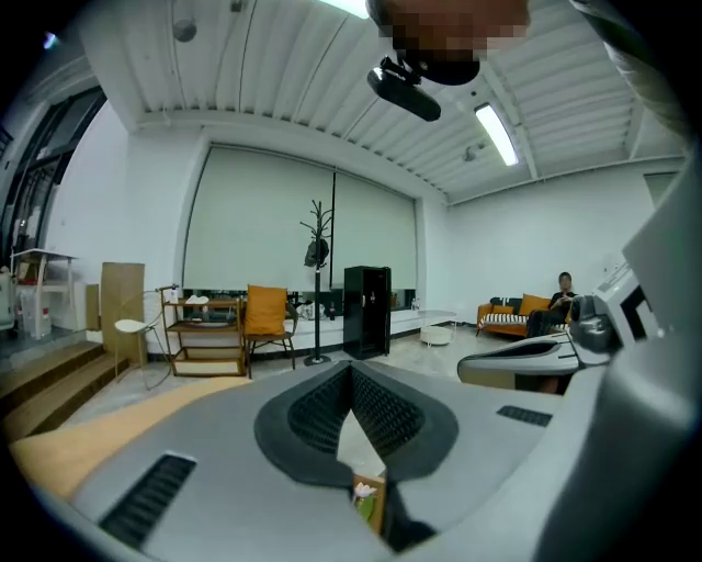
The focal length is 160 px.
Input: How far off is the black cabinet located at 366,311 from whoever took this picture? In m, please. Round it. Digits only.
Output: 1.88
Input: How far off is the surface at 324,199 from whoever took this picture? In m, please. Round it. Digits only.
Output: 2.10
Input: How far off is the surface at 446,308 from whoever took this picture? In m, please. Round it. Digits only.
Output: 3.15
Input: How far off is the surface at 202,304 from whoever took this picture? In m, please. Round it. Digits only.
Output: 1.06
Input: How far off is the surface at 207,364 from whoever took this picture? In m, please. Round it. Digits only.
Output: 1.07
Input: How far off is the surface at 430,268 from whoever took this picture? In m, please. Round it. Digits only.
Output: 2.88
